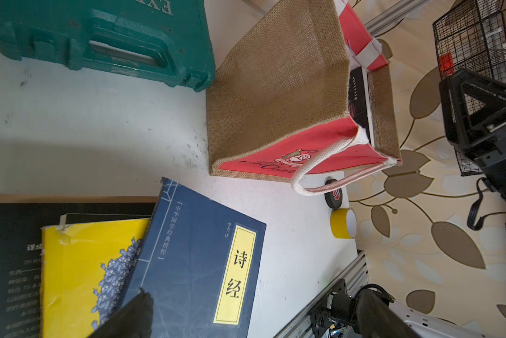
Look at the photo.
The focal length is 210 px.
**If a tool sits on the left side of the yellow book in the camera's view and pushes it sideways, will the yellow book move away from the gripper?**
no

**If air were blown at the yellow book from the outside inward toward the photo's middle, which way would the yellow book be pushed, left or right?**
right

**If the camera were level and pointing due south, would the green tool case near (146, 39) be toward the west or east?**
east

